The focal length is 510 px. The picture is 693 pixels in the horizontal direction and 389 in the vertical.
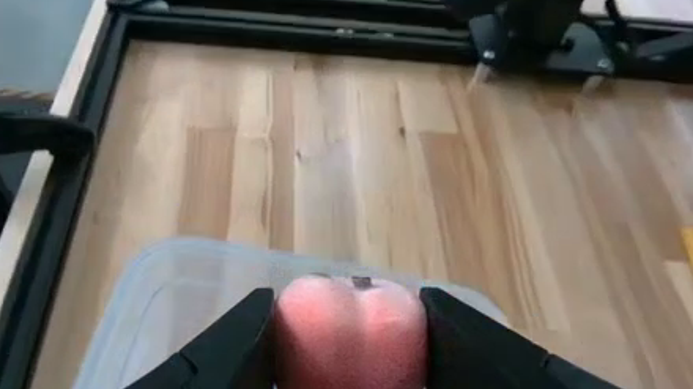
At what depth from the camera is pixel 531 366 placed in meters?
0.072

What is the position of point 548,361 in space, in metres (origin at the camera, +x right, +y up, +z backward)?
(0.029, -0.024, -0.073)

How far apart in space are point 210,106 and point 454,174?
198mm

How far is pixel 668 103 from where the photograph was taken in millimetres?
502

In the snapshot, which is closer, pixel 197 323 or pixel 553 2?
pixel 197 323

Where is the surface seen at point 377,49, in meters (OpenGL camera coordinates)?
(0.027, 0.130, -0.471)

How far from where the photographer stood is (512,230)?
375 millimetres

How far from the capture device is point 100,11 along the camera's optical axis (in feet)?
1.441

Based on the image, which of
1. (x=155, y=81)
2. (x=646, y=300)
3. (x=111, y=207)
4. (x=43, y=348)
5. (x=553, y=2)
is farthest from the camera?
(x=553, y=2)

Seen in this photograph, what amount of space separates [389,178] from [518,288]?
119 millimetres

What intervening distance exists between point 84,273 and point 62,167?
77mm

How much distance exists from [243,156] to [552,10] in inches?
11.34

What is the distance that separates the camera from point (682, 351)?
335mm

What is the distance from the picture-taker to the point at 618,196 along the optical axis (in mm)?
414

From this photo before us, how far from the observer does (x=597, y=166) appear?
17.03 inches

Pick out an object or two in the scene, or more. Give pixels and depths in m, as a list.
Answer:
- pink fruit [350,351]: 0.089 m

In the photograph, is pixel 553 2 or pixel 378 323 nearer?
pixel 378 323

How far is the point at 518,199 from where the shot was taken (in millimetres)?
395
